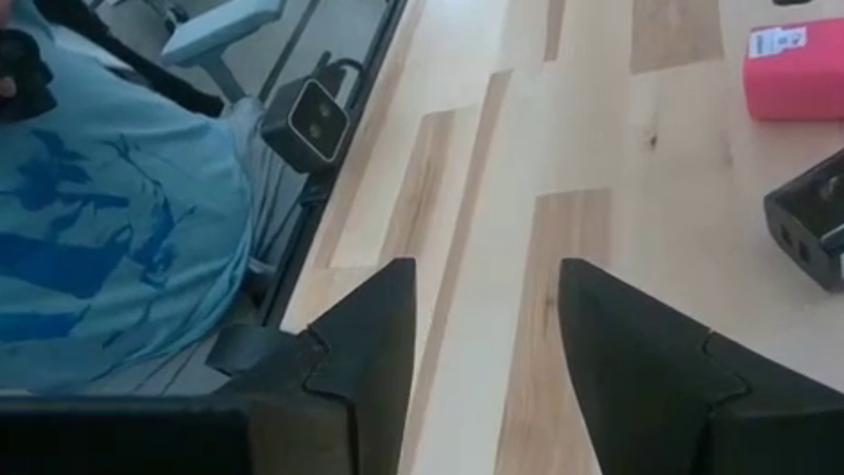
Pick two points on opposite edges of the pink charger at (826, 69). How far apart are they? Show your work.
True size ≈ 4.0 cm
Endpoints: (826, 20), (826, 119)
Size in pixels = 119 - 20 = 99 px
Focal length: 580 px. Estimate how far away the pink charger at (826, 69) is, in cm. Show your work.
Distance = focal length * true size / size in pixels = 580 * 4.0 / 99 = 23.4 cm
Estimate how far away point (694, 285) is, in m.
0.228
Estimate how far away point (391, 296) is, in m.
0.087
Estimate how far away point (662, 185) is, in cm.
26.3
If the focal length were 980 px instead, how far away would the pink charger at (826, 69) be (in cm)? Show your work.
Distance = focal length * true size / size in pixels = 980 * 4.0 / 99 = 39.6 cm
